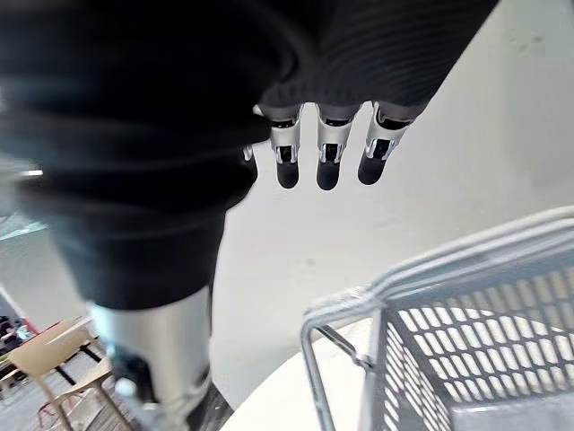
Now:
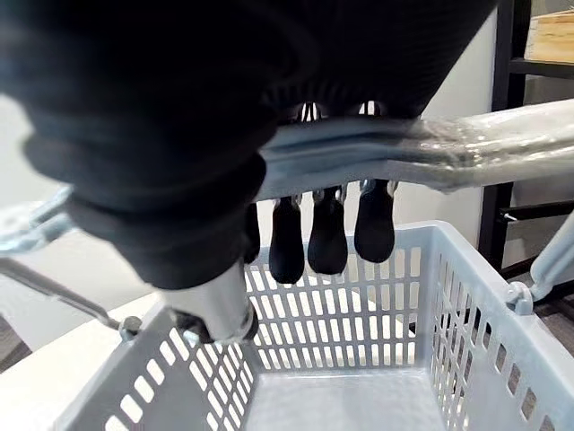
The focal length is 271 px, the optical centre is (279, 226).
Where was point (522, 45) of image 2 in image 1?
out of view
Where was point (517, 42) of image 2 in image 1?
out of view
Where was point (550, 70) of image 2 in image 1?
out of view
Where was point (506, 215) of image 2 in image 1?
out of view
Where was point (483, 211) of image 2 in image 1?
out of view
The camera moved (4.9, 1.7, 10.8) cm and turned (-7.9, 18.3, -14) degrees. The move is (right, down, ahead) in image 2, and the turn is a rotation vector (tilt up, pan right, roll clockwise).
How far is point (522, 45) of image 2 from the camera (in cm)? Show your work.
In image 1: out of view, so can't triangulate
Estimated depth ≈ 62.7 cm
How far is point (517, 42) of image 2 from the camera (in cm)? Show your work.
In image 1: out of view, so can't triangulate
Estimated depth ≈ 62.2 cm
